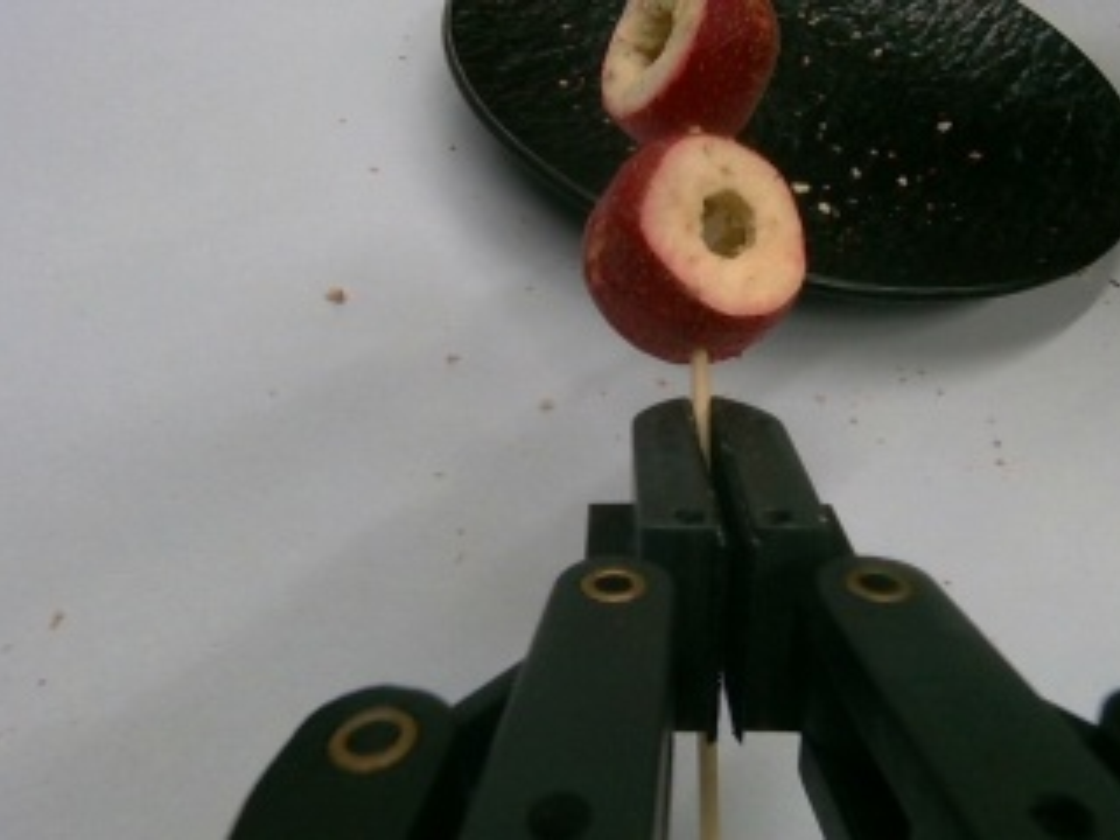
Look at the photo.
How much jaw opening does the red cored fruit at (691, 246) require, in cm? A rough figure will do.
Something like 3 cm.
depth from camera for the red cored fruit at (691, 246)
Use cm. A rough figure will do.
Maybe 9 cm.
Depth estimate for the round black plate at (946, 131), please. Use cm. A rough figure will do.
Around 23 cm.
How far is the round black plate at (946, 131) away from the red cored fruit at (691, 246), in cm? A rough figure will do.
approx 19 cm
